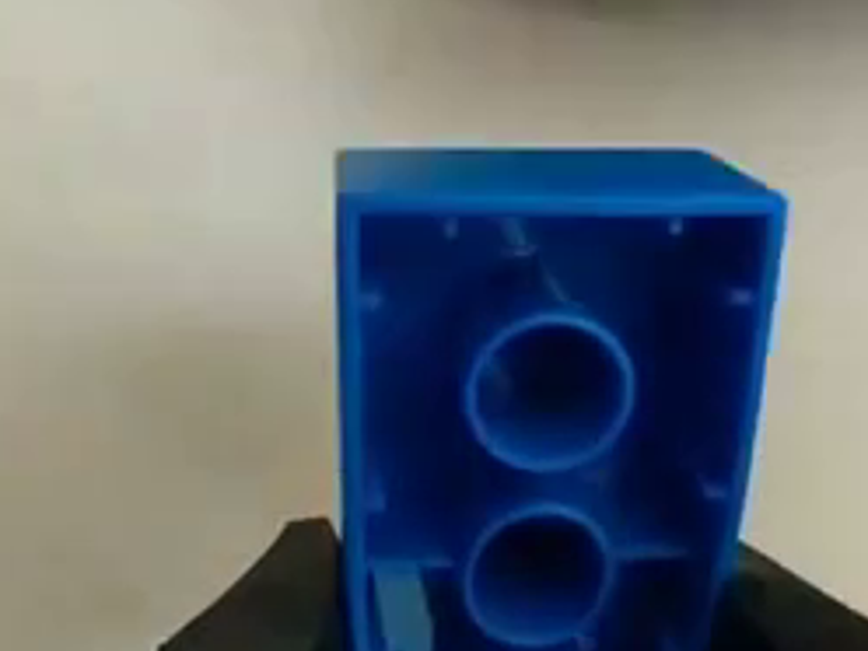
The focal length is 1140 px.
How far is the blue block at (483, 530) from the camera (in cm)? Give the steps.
Real span: about 2.8 cm
Edges: (344, 530), (736, 530)
Apparent span = 736 - 344 = 392 px
Distance from the camera = focal length * real span / apparent span = 1140 * 2.8 / 392 = 8.1 cm
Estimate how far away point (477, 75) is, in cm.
19.4
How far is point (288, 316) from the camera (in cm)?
18.9
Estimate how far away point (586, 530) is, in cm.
8.0
